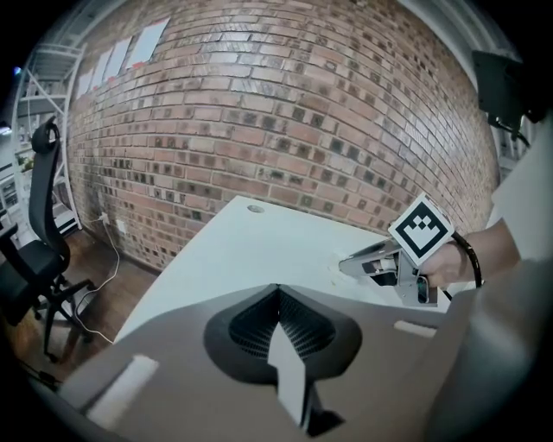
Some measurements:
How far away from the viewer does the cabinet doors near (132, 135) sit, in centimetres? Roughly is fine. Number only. no cabinet doors in view
How far do you reckon the spot at (264, 136) is from the brick wall near (284, 120), in centimetres? Roughly is fine. Number only. 9
